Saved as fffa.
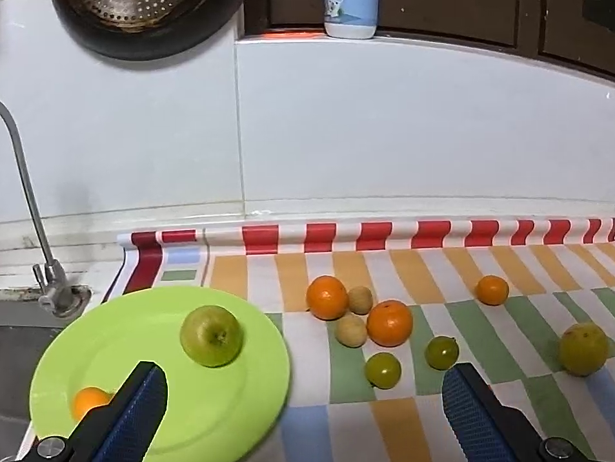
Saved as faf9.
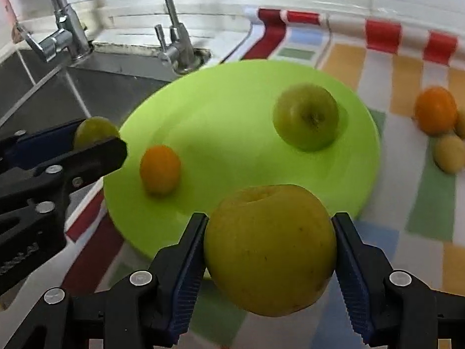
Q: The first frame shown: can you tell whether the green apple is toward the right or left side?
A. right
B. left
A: B
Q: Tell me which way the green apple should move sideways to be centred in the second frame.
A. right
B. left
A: B
